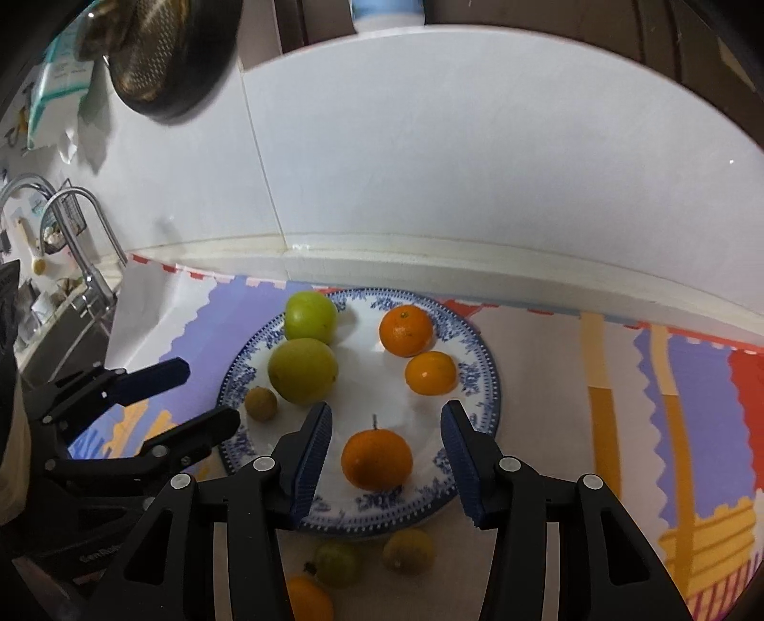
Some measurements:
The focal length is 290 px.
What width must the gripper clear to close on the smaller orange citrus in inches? 1.5
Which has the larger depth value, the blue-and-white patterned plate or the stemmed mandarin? blue-and-white patterned plate
